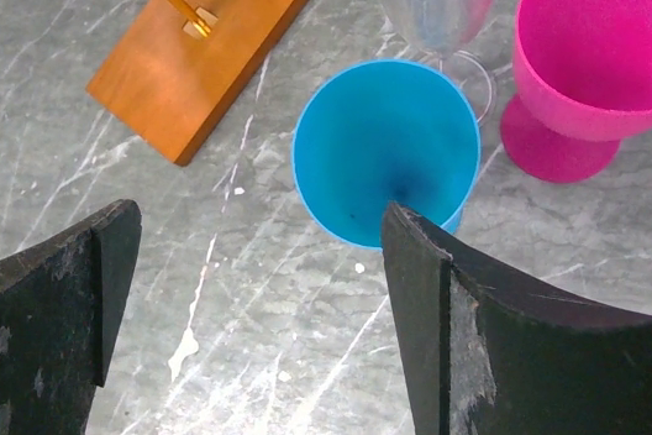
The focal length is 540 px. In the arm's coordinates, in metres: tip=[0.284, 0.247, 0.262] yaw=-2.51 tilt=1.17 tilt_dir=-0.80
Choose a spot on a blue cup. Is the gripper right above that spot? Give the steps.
Blue cup: pixel (388, 140)
Where the gripper would land: (384, 271)
Error right in the picture ≈ 0.019 m
Error up in the picture ≈ 0.064 m
Picture right, in the arm's axes = (cos(yaw), sin(yaw)) = (cos(-2.51), sin(-2.51)) = (-0.807, -0.590)
Picture up, in the arm's axes = (-sin(yaw), cos(yaw)) = (0.590, -0.807)
Move = error right · picture right + error up · picture up = 0.019 · (-0.807, -0.590) + 0.064 · (0.590, -0.807) = (0.022, -0.063) m
New position = tip + move = (0.284, 0.247) + (0.022, -0.063) = (0.306, 0.184) m
Distance to move = √(0.022² + (-0.063)²) = 0.067 m
Lined up (within 0.02 m)? 0.067 ≥ 0.02, so no
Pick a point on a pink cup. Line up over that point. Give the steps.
Pink cup: pixel (635, 10)
Where the gripper would land: (384, 271)
Error right in the picture ≈ 0.143 m
Error up in the picture ≈ 0.115 m
Picture right, in the arm's axes = (cos(yaw), sin(yaw)) = (cos(-2.51), sin(-2.51)) = (-0.807, -0.590)
Picture up, in the arm's axes = (-sin(yaw), cos(yaw)) = (0.590, -0.807)
Move = error right · picture right + error up · picture up = 0.143 · (-0.807, -0.590) + 0.115 · (0.590, -0.807) = (-0.048, -0.177) m
New position = tip + move = (0.284, 0.247) + (-0.048, -0.177) = (0.236, 0.070) m
Distance to move = √((-0.048)² + (-0.177)²) = 0.183 m
Lined up to begin with (within 0.02 m)? 0.183 ≥ 0.02, so no
